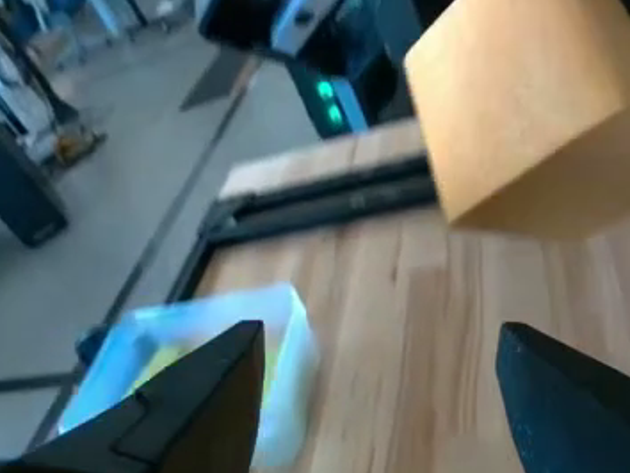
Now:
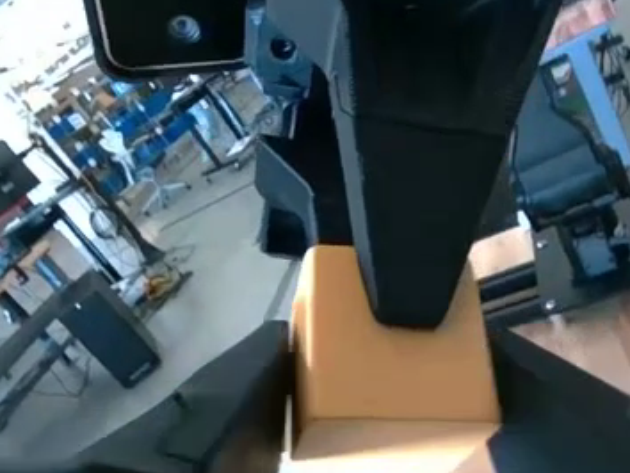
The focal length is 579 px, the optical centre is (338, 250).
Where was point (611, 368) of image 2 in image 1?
[522, 251]
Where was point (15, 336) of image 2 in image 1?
out of view
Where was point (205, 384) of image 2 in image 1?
on the gripper
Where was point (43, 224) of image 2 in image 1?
out of view
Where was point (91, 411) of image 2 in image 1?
out of view
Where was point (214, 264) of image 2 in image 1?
[133, 129]
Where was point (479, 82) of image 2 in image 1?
moved
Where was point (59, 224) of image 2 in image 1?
out of view
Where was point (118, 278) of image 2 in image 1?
[24, 132]
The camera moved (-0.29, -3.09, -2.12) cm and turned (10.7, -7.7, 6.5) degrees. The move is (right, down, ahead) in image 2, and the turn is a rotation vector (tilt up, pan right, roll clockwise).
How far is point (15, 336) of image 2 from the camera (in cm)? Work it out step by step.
Same point in image 1: out of view, so can't triangulate
Depth by eye ≈ 342.2 cm
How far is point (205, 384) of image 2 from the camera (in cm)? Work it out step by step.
Same point in image 1: it moves with the camera, so can't triangulate
Depth by eye ≈ 7.7 cm
